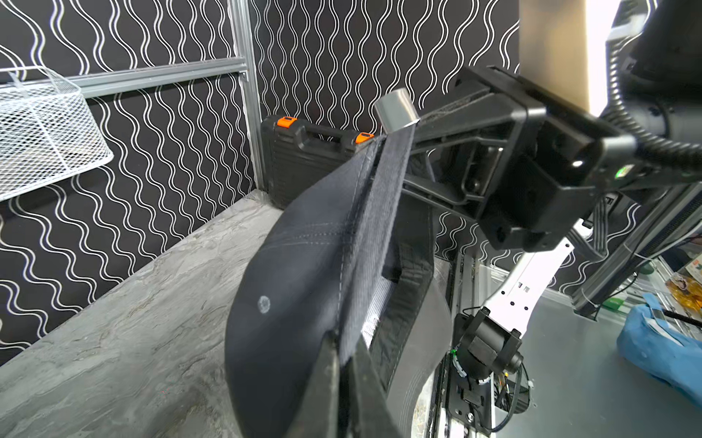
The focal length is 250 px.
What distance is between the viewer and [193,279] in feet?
1.944

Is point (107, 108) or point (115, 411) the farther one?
point (107, 108)

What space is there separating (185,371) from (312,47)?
715mm

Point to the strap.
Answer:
[379, 212]

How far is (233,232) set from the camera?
0.727m

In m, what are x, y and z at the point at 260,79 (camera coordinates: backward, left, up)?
(-0.752, 0.263, 0.367)

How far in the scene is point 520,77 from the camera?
0.471 feet

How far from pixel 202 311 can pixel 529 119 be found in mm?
629

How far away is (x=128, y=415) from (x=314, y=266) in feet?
1.707

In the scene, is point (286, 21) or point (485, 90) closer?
point (485, 90)

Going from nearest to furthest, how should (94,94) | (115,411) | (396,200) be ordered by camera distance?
1. (396,200)
2. (115,411)
3. (94,94)

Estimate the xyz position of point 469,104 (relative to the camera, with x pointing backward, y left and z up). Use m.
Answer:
(-0.128, -0.064, 0.050)

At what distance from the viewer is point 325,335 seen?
9.0 cm

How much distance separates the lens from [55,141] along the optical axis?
0.341 meters

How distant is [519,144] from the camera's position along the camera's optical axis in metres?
0.125

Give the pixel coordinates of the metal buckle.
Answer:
(395, 106)

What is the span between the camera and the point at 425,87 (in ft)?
1.793

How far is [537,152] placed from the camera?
0.412ft

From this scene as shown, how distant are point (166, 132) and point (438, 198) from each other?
2.266 ft
